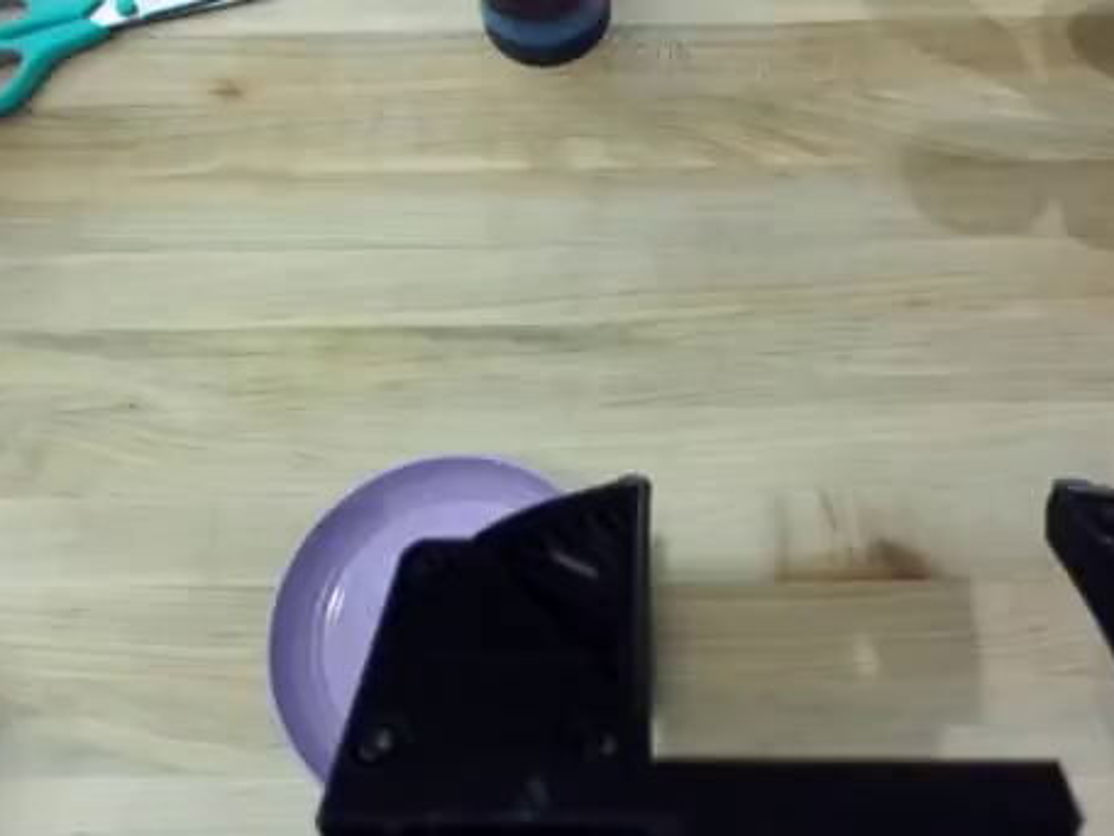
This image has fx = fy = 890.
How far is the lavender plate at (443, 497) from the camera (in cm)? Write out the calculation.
Real size ≈ 14.9 cm
Edge pixels: (277, 704), (478, 458)
Apparent size = √((478 − 277)² + (704 − 458)²) = 318 px
Depth = focal length × real size ÷ apparent size = 890 × 14.9 ÷ 318 = 41.7 cm
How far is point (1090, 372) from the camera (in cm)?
47.4
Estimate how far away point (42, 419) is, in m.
0.48
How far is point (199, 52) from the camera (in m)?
0.55
